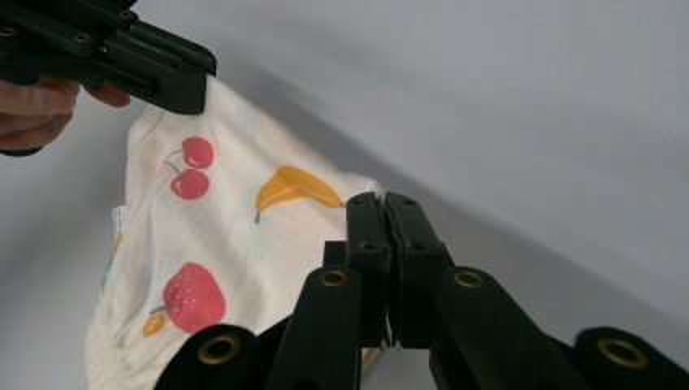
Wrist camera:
<question>Let me check the distance from point (392,291) to point (103,147). Report lengths in meters. Leave out the unit.</question>
<answer>0.31</answer>
<question>Is point (374,99) at a shallower depth than point (264,121)? Write 1 for yes and 0 for no.</question>
<answer>0</answer>
<question>Of point (103,147) and point (75,51), is the latter farther from the camera? Write 1 for yes and 0 for no.</question>
<answer>0</answer>
<question>What's the depth to point (103,130), in meters? Leave out the unit.</question>
<answer>0.31</answer>
<question>Can you tell how far point (392,291) is from the camera, in meters? Leave out the unit.</question>
<answer>0.08</answer>
